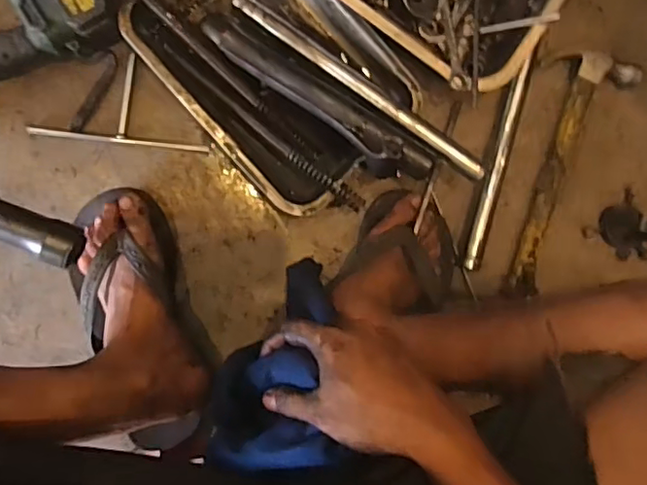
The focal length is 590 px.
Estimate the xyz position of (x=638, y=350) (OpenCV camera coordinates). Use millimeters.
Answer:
(226, 74, 440)

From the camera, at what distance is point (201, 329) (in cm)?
67.7

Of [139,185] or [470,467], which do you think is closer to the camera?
[470,467]

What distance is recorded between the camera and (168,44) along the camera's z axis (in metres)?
0.639

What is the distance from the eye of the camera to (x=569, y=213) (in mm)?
738

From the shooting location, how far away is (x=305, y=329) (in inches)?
17.58

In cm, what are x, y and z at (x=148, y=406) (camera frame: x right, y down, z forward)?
(-16.8, 15.2, 58.1)

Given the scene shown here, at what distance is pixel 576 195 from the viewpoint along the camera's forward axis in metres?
0.741

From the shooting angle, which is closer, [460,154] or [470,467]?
[470,467]

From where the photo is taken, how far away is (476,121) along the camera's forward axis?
2.363 ft

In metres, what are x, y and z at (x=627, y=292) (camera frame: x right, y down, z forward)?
(0.234, 0.035, 0.466)

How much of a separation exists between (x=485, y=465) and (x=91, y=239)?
44.3cm

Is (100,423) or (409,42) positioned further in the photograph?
(409,42)

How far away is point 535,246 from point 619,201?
145 mm

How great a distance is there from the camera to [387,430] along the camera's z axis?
0.388 meters

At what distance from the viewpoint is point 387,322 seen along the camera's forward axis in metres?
0.592

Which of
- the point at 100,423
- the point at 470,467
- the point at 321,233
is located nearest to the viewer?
the point at 470,467

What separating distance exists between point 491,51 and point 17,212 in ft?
1.828

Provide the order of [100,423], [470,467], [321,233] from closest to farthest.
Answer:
[470,467]
[100,423]
[321,233]

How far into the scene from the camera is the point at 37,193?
655 millimetres

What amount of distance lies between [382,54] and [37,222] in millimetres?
412

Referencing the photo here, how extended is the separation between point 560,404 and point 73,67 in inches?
23.11

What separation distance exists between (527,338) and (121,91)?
0.495 metres
